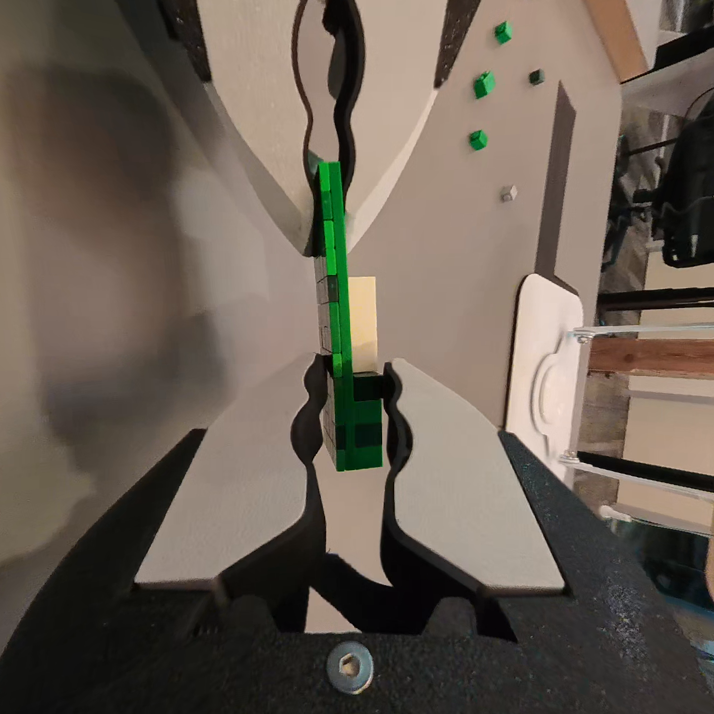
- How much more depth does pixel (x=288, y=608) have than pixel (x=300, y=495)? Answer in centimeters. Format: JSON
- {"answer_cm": 12.7}
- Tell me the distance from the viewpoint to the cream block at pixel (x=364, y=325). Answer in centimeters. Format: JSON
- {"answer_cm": 13.5}
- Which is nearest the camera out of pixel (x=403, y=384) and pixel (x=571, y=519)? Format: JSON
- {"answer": "pixel (x=571, y=519)"}
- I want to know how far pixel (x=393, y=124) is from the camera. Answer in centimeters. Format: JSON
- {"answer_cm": 12.2}
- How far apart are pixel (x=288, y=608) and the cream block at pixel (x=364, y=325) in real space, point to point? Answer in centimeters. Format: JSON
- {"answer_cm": 16.5}
